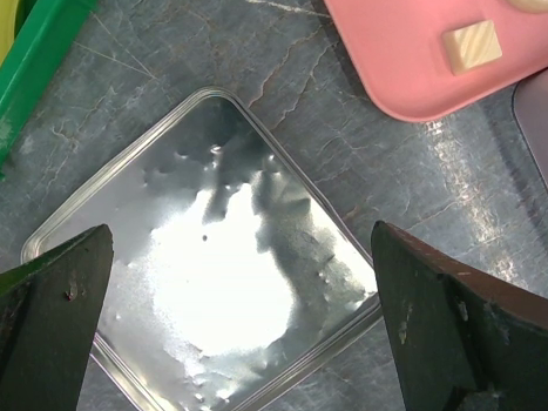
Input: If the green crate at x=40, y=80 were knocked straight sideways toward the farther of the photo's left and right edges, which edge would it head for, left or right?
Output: right
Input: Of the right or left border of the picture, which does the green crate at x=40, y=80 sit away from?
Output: right
